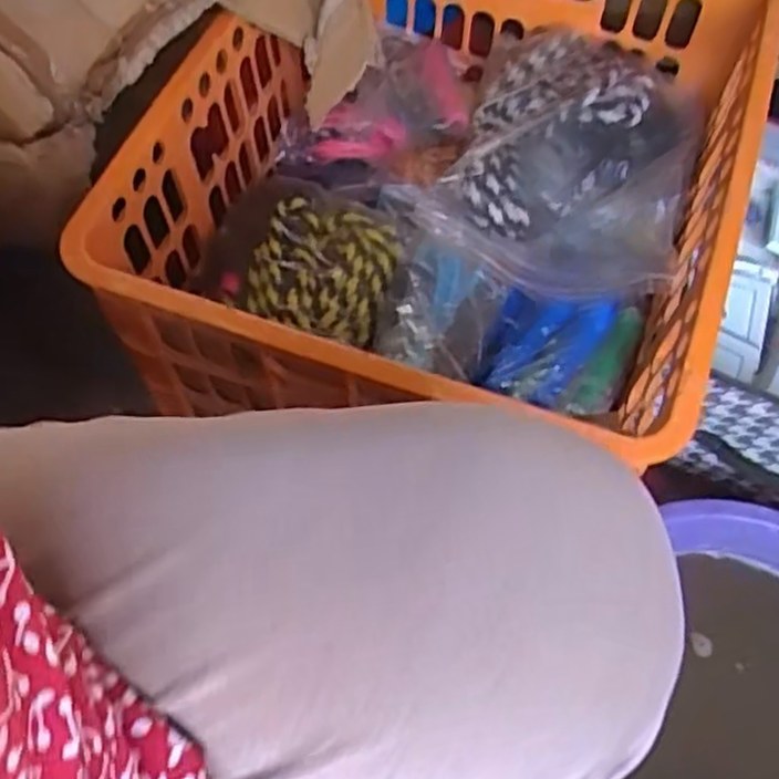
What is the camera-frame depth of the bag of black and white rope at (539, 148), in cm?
67.6
